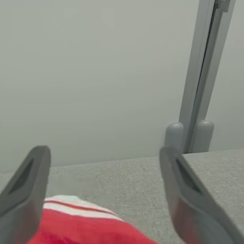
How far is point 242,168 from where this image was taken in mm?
317

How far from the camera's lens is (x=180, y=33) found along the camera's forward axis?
1.659 ft

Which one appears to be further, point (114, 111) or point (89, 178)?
point (114, 111)

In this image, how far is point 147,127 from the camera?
0.596 metres

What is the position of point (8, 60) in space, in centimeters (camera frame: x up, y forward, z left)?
(10.5, 48.5, 19.4)

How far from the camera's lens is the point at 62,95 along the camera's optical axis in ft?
1.748

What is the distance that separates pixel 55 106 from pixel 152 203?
33.6cm

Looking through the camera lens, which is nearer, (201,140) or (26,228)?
(26,228)

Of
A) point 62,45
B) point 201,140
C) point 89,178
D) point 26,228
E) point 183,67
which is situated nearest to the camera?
point 26,228

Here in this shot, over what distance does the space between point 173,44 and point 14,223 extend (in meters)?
0.486

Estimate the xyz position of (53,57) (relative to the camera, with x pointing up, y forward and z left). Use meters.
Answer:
(0.111, 0.494, 0.118)

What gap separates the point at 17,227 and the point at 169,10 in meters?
0.474

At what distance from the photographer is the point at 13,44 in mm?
474

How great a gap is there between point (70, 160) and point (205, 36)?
36.3 centimetres

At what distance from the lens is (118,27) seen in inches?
19.07

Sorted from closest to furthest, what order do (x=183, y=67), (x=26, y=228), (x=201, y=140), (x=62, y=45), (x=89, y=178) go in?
(x=26, y=228), (x=89, y=178), (x=62, y=45), (x=183, y=67), (x=201, y=140)

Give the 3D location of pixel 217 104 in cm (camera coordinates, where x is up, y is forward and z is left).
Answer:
(3.4, 59.8, -19.8)

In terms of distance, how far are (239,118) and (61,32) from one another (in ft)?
1.335

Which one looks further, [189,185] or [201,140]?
[201,140]

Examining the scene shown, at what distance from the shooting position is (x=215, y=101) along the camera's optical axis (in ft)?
1.944

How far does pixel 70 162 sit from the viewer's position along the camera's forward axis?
2.009 ft

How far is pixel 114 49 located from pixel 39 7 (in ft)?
0.457

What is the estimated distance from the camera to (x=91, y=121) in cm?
56.9
